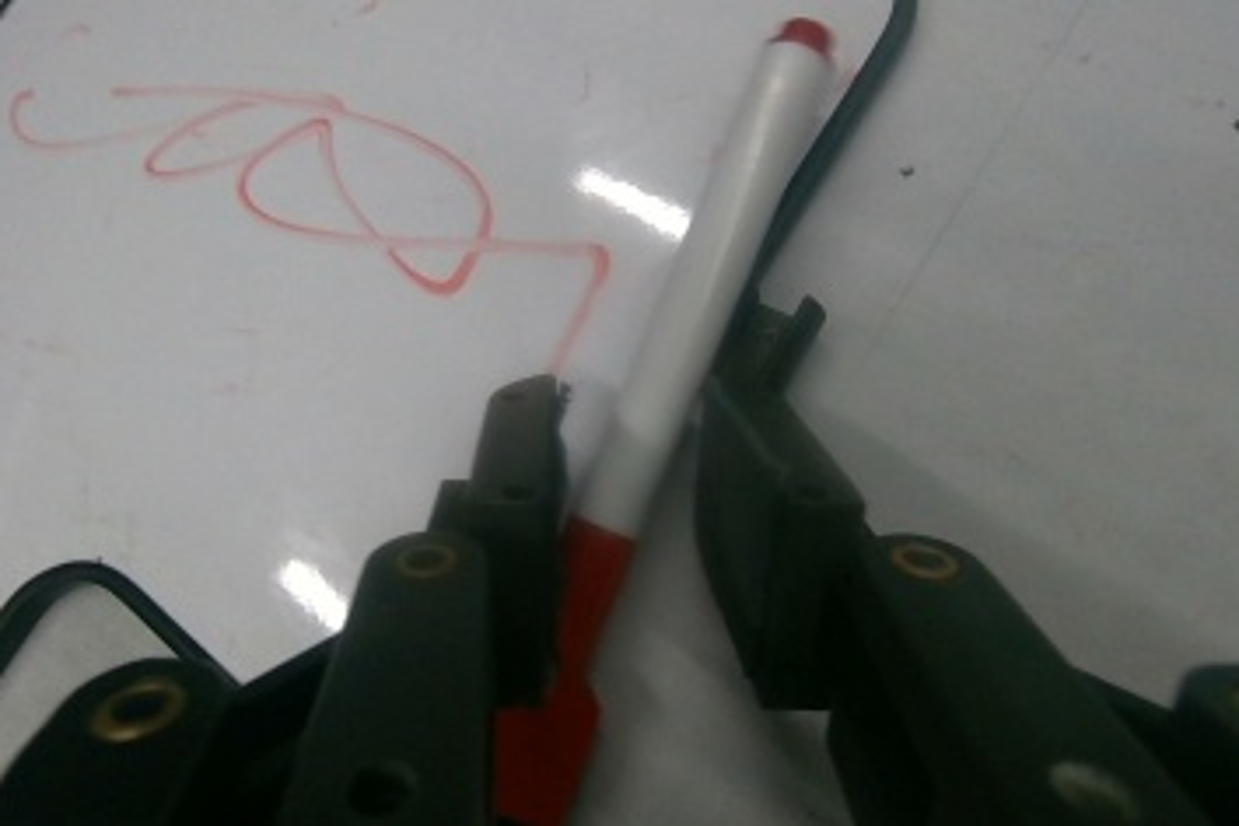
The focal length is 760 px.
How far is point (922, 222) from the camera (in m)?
0.111
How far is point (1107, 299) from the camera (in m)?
0.101
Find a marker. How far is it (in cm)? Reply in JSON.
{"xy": [547, 733], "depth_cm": 9.0}
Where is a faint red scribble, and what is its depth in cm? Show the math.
Pixel: (320, 110)
Edges: (290, 234), (345, 105)
Size in pixels = sqrt((345 - 290)^2 + (234 - 105)^2) = 140 px
True size: about 2.8 cm
Depth = focal length * true size / size in pixels = 760 * 2.8 / 140 = 15.2 cm
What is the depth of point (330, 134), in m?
0.146
